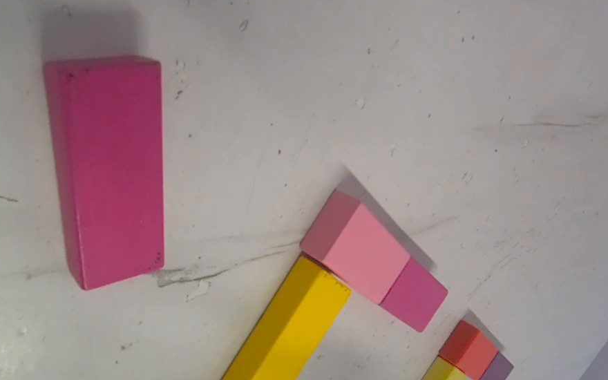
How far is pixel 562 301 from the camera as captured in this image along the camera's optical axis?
1.698 feet

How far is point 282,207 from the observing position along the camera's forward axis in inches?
7.78

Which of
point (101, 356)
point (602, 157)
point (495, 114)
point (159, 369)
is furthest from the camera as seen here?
point (602, 157)

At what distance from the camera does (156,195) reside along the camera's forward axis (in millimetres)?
135

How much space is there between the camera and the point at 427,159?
0.26 meters

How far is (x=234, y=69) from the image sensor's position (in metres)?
0.16

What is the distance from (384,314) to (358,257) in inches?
3.24

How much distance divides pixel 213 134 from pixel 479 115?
0.17 m

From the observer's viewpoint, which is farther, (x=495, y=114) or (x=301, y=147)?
(x=495, y=114)

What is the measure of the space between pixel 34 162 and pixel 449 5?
0.597 ft

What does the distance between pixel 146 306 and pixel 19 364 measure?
0.05 meters

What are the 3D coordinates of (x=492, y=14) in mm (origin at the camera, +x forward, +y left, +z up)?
(254, -81, 73)

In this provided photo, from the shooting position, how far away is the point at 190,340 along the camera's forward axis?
0.18 meters

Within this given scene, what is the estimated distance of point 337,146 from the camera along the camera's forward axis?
208mm

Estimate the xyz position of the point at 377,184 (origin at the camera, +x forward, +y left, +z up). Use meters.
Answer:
(0.237, -0.032, 0.001)

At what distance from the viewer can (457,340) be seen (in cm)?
36.1

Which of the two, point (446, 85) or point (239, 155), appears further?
point (446, 85)
